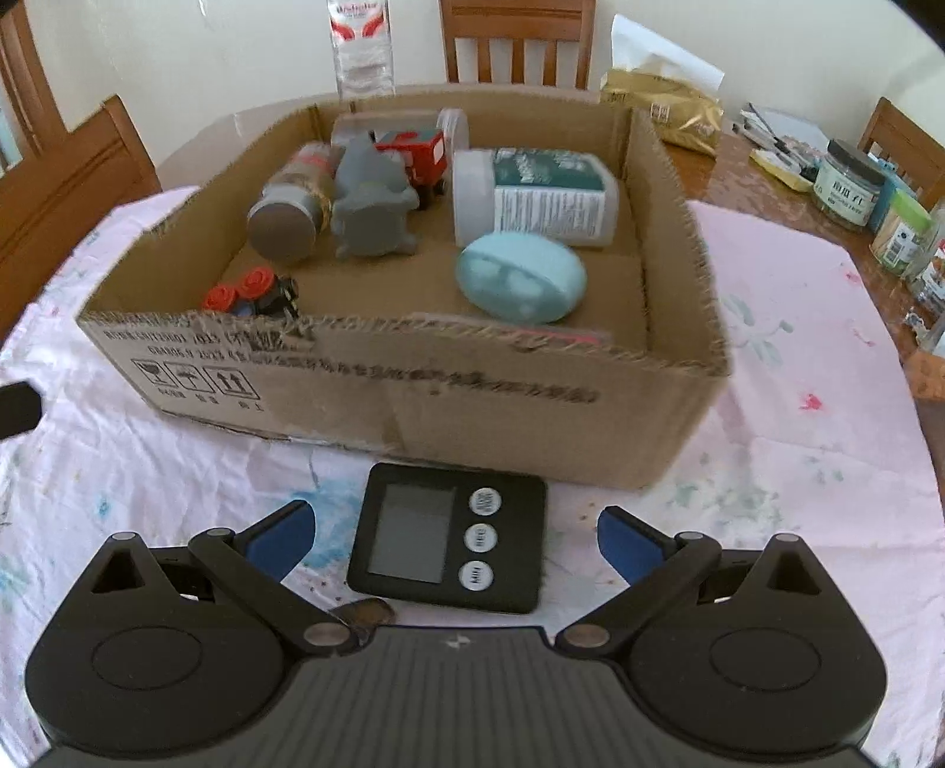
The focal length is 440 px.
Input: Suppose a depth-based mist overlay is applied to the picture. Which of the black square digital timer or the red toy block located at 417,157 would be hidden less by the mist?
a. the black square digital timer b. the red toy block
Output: a
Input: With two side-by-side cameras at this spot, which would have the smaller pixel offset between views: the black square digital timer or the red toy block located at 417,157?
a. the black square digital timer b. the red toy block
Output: b
